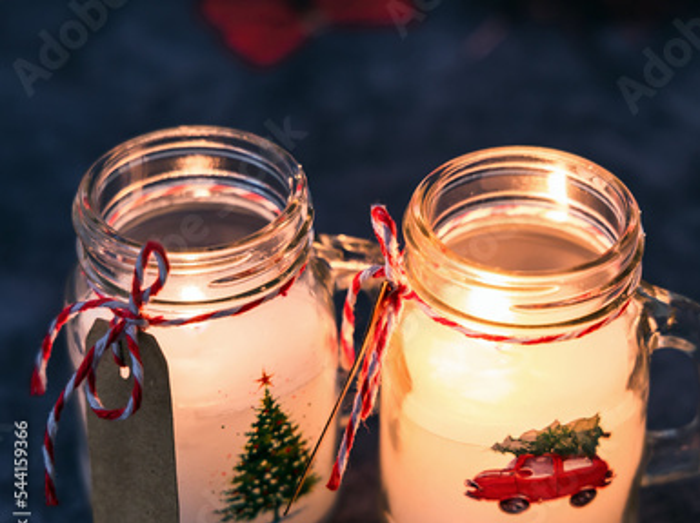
From the viewpoint of this photo, the blank paper tag at (135, 467) is 471mm away.
A grasp on the jar rim at (202, 258) requires a jaw opening of about 53mm.
